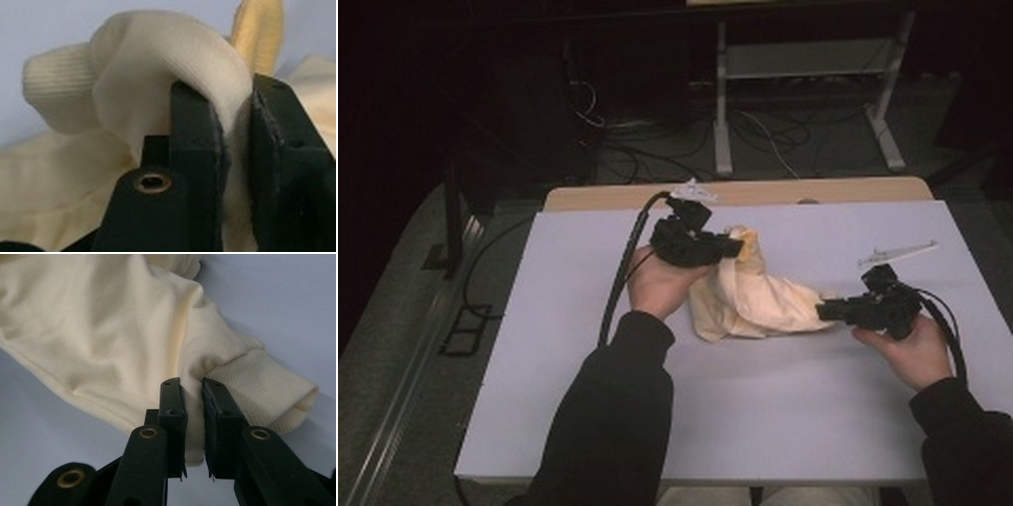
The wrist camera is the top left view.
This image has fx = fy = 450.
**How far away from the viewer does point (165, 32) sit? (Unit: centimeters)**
10.6 cm.

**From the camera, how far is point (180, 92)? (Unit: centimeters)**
10.0 cm.

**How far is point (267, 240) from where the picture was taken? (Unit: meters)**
That's 0.082 m.

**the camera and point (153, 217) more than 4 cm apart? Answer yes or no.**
yes

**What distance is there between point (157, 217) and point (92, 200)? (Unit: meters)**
The distance is about 0.179 m.

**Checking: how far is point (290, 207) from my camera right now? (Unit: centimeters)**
Estimated at 7.9 cm.

